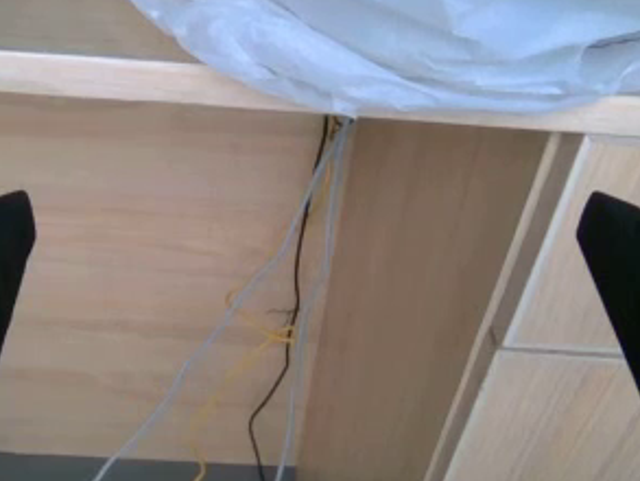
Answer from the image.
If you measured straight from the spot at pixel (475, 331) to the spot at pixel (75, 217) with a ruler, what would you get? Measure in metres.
0.608 meters

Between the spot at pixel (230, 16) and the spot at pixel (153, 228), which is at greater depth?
the spot at pixel (153, 228)

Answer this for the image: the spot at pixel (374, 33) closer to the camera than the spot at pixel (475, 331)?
yep

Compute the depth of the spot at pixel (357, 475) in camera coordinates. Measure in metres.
0.701 meters

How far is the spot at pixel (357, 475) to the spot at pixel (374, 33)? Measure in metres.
0.553 meters

